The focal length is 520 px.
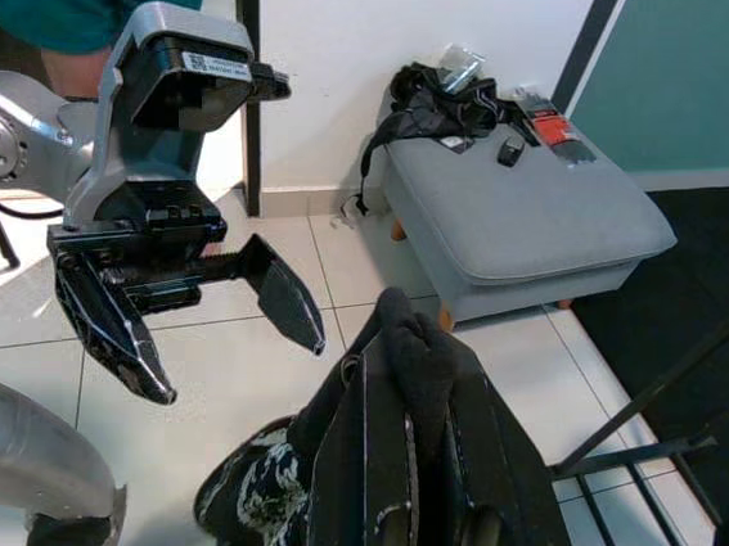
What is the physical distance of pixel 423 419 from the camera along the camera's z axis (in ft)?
0.242

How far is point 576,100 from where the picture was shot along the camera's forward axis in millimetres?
1401

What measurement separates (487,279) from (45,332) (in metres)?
0.916

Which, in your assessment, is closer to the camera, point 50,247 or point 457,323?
point 50,247

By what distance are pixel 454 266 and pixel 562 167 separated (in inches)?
15.16

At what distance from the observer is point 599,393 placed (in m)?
1.187

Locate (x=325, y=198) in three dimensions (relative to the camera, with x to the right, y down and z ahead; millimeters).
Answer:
(-106, -206, 1429)

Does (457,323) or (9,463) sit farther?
(457,323)

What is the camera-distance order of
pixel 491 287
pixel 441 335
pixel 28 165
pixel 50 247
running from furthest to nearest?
pixel 491 287 → pixel 28 165 → pixel 50 247 → pixel 441 335

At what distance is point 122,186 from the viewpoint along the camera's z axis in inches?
9.71

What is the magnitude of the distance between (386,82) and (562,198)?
1.605 ft

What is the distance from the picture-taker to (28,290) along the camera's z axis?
1.148 metres

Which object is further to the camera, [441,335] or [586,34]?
[586,34]

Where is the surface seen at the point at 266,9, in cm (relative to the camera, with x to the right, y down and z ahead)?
(-19.8, -53.4, 104.7)

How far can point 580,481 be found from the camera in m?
0.922

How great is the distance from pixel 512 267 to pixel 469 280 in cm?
8.3

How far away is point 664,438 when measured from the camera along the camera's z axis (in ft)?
3.723

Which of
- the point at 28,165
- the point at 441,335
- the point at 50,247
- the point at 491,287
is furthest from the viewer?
the point at 491,287

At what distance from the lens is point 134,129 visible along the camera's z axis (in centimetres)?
23.3

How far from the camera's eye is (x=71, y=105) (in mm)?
299

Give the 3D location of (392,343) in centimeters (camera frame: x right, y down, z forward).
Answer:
(0.4, 1.1, 8.2)

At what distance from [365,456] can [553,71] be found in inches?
56.76

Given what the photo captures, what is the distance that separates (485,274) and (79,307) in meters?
0.828
